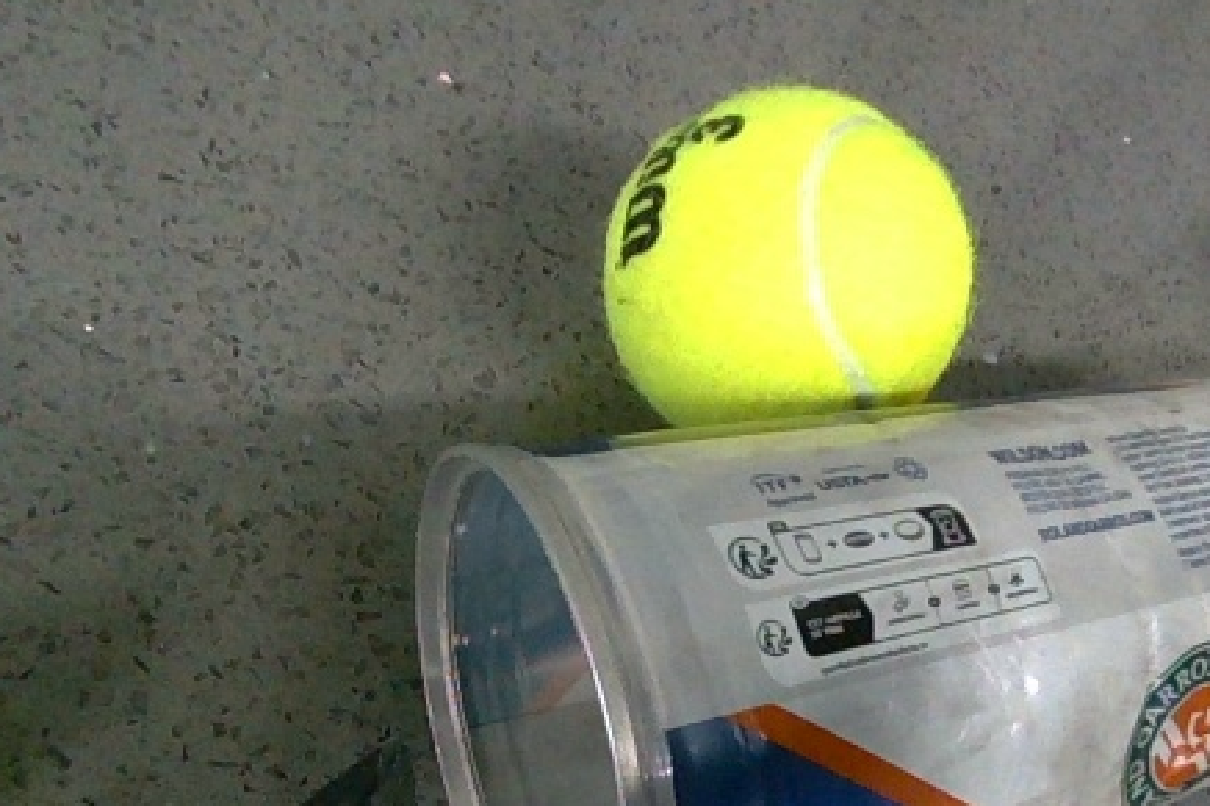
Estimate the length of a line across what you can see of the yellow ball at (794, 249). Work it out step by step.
Real span ~ 6.5 cm
Opposite edges: (604, 270), (968, 231)
Apparent span = sqrt((968 - 604)**2 + (270 - 231)**2) = 366 px
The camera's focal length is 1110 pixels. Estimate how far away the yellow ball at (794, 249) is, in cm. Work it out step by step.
Depth = focal length * real span / apparent span = 1110 * 6.5 / 366 = 19.7 cm
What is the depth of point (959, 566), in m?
0.145
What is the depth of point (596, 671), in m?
0.117
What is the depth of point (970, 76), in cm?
33.1
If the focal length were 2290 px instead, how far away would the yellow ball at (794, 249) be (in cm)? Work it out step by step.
Depth = focal length * real span / apparent span = 2290 * 6.5 / 366 = 40.7 cm
